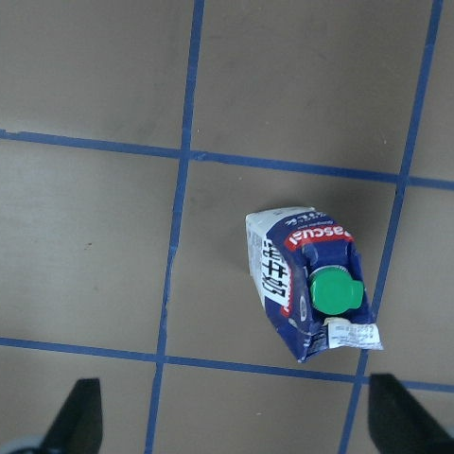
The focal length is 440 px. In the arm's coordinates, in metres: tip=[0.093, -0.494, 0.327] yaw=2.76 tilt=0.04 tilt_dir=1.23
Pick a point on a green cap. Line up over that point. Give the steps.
Green cap: at (337, 293)
Going straight down, the gripper lands at: (210, 235)
Error right in the picture: about 0.081 m
Error up in the picture: about -0.009 m
Picture right, in the arm's axes = (cos(yaw), sin(yaw)) = (cos(2.76), sin(2.76)) = (-0.928, 0.372)
Picture up, in the arm's axes = (-sin(yaw), cos(yaw)) = (-0.372, -0.928)
Move = error right * picture right + error up * picture up = 0.081 * (-0.928, 0.372) + (-0.009) * (-0.372, -0.928) = (-0.072, 0.038) m
New position = tip + move = (0.093, -0.494) + (-0.072, 0.038) = (0.021, -0.456) m
Distance to move = sqrt((-0.072)^2 + 0.038^2) = 0.081 m
Lined up already (within 0.02 m)? 0.081 >= 0.02, so no
